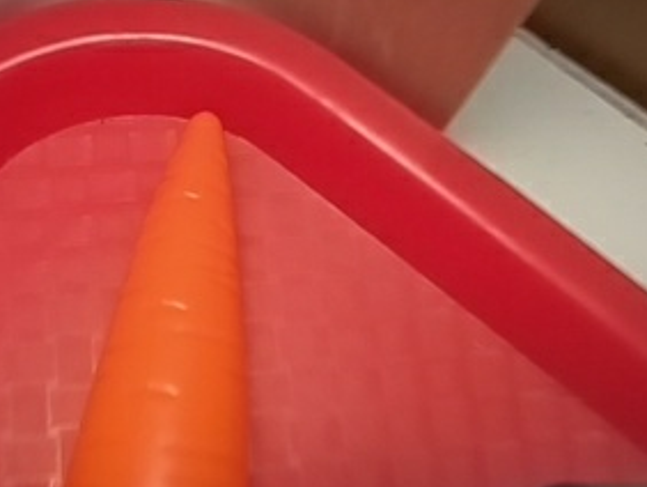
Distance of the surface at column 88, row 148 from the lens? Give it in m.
0.140 m

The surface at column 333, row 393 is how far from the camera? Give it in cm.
13.2 cm

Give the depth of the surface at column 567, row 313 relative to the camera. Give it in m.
0.131 m

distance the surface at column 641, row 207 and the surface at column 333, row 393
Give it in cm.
7.3 cm

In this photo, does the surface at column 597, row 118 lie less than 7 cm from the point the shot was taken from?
No

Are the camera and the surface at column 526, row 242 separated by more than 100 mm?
Yes

